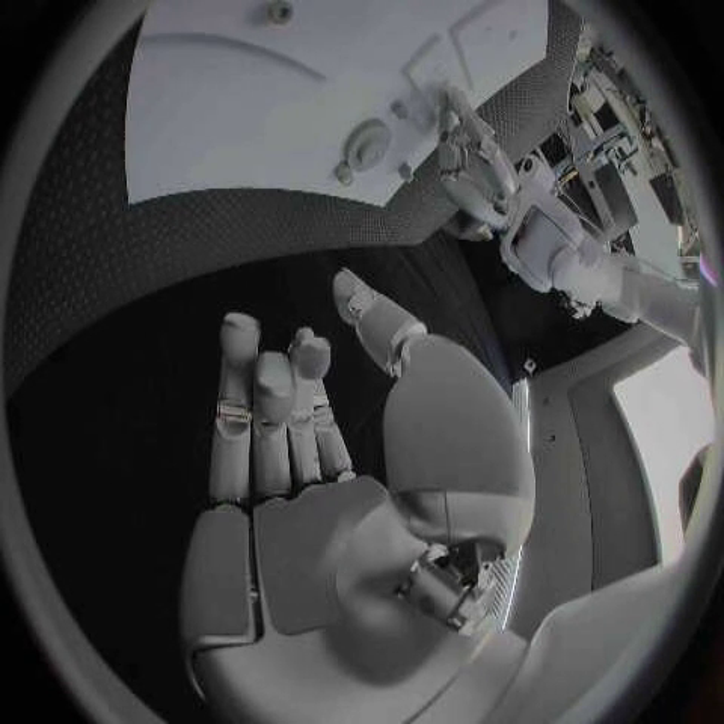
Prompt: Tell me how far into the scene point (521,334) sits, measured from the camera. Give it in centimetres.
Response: Around 290.6 centimetres

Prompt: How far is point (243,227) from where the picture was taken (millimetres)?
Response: Around 210 millimetres

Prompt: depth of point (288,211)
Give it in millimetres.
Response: Around 240 millimetres

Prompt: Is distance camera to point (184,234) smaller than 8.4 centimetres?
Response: No

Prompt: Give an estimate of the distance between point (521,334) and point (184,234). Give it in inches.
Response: Around 164.2 inches

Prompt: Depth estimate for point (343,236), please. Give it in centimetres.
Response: Around 39.2 centimetres

